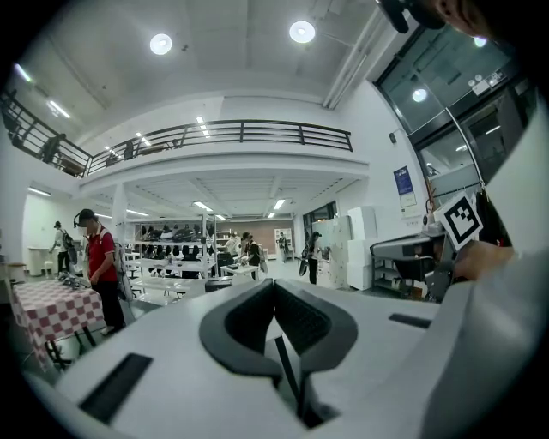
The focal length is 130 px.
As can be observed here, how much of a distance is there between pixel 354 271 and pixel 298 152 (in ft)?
8.676

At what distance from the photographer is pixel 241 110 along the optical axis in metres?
2.647

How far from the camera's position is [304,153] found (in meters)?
2.191

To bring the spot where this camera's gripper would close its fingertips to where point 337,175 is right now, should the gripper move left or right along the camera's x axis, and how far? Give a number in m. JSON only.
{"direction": "right", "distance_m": 1.334}

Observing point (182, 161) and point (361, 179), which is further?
point (361, 179)

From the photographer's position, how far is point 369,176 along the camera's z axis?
8.134 ft

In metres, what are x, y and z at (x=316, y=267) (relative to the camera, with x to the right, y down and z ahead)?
(1.121, 1.302, 3.084)

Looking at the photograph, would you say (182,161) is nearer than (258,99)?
Yes

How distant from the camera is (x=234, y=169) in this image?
206.6 centimetres

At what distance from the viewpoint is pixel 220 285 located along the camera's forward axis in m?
1.033

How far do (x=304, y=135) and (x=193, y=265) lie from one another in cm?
354.2

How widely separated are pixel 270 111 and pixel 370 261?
13.432 ft

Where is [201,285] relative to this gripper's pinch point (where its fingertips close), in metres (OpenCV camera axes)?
(-0.760, 0.671, 1.053)

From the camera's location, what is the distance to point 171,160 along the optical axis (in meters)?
1.923

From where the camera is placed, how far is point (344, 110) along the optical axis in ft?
9.243

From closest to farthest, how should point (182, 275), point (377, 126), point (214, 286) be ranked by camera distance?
point (214, 286) → point (377, 126) → point (182, 275)

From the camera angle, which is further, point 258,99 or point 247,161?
point 258,99

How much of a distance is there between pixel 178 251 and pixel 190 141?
236.6cm

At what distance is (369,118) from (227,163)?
321.3cm

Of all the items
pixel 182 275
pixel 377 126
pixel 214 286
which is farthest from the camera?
pixel 182 275

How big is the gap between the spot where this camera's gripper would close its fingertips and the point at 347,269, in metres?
3.218

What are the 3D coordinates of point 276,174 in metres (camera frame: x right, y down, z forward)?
(0.069, -0.786, 2.366)

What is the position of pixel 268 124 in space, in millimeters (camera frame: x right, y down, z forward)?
(-90, -2057, 2554)

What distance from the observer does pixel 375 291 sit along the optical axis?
1.831 meters

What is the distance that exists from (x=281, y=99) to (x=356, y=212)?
3.586 metres

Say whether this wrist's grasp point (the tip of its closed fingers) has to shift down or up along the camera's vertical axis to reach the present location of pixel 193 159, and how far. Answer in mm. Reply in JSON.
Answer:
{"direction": "up", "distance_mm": 1055}

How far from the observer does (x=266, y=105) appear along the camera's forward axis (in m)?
2.774
